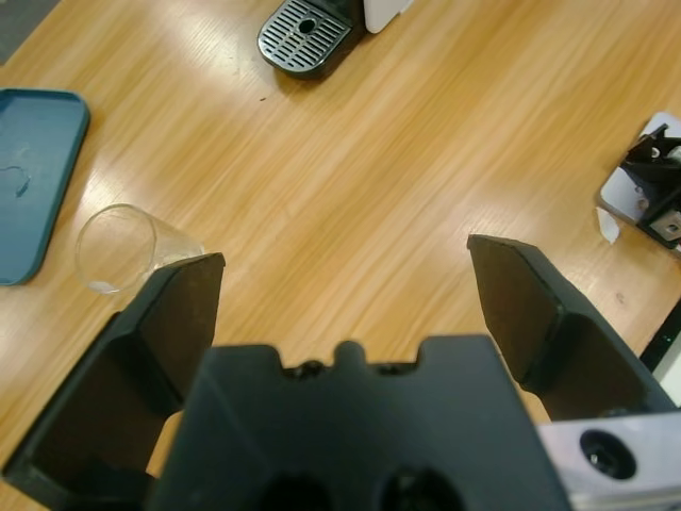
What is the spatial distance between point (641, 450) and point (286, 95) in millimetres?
389

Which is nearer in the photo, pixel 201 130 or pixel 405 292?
pixel 405 292

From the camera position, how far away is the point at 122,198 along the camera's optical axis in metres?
0.349

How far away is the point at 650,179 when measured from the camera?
271mm

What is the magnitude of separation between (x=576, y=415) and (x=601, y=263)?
10.85 inches

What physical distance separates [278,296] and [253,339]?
0.048 m

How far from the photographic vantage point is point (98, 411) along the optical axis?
2.54 inches

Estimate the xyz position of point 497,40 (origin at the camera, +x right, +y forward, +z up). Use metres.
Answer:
(0.156, 0.325, 0.245)

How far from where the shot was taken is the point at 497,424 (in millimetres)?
44

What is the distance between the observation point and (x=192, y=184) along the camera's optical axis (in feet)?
1.121

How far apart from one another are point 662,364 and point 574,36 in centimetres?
32.8

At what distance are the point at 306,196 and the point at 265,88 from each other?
0.136 metres

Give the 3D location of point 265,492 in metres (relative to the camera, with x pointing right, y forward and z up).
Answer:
(-0.010, 0.039, -0.027)

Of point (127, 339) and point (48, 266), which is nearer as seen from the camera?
point (127, 339)

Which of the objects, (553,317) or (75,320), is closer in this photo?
(553,317)

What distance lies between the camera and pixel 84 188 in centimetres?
35.7

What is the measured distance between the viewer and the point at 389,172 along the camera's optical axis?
318 millimetres

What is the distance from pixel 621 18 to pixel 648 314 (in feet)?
1.008

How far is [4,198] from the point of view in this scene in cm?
36.5

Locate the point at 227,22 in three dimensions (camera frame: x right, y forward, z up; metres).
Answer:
(-0.142, 0.368, 0.298)

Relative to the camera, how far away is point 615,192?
0.922 ft

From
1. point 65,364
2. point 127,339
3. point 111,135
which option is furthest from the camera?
point 111,135

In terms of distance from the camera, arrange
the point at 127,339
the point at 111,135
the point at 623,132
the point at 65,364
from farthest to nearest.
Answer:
the point at 111,135 → the point at 65,364 → the point at 623,132 → the point at 127,339
